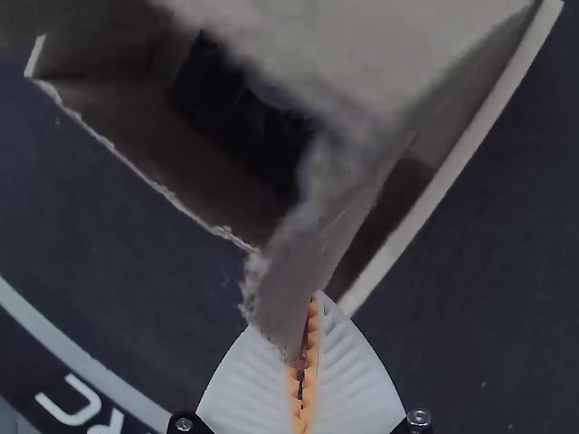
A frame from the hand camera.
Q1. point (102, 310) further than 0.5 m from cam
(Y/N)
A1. N

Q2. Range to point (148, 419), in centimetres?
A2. 31.5 cm

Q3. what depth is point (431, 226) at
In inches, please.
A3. 8.8 in

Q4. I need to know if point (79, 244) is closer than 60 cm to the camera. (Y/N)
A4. Y

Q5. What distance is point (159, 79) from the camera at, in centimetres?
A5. 25.0 cm

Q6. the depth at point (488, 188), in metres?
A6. 0.210 m

